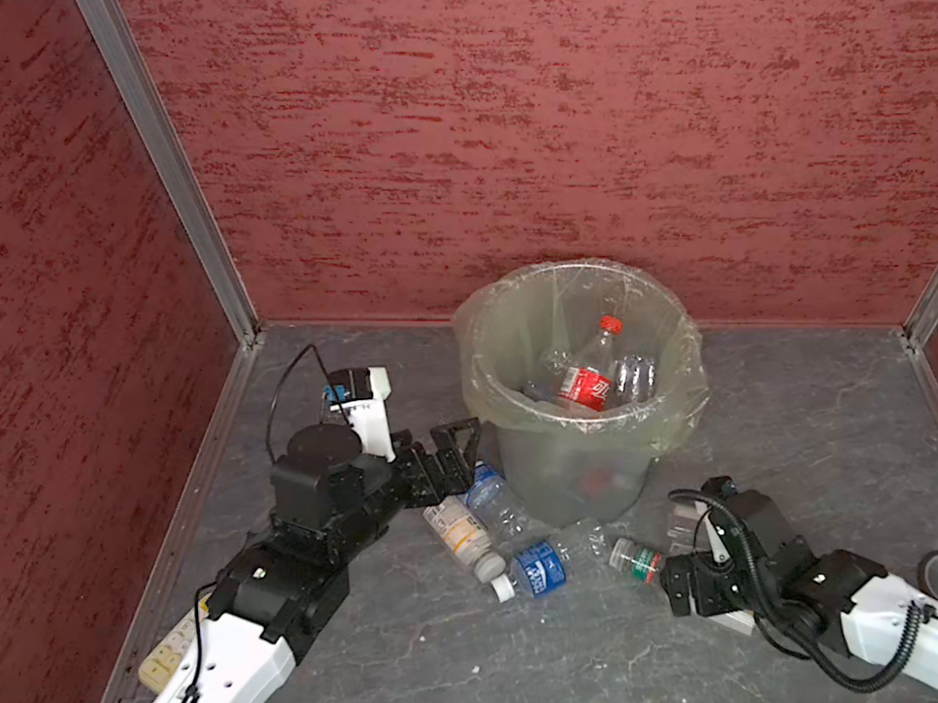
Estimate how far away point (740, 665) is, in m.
0.876
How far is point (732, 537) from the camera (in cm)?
68.1
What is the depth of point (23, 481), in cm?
75.4
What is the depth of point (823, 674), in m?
0.575
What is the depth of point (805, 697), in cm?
84.7
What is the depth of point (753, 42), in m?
0.879
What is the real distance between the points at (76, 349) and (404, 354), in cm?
48.8
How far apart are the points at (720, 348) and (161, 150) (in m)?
0.906
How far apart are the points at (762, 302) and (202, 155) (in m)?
0.919
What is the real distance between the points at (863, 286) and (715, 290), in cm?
25.4
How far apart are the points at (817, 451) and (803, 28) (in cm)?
58.7
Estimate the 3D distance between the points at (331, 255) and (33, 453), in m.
0.533
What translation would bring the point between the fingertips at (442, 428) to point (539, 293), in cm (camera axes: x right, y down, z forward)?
10.1, -16.7, 15.6
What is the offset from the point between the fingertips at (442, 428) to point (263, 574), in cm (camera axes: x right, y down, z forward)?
-10.2, 10.0, -21.8
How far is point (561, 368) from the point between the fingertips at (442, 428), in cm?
26.5
